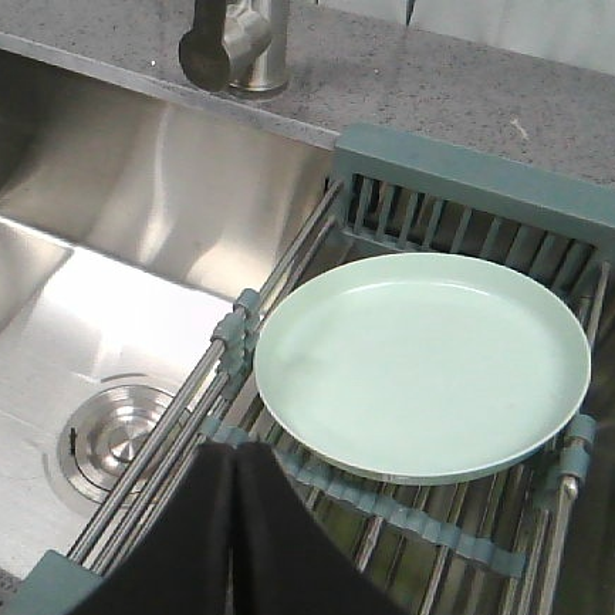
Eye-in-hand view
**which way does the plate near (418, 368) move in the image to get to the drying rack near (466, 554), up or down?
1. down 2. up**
1

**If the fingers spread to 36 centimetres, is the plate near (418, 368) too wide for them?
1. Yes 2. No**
2

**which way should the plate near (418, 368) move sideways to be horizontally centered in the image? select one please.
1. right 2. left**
2

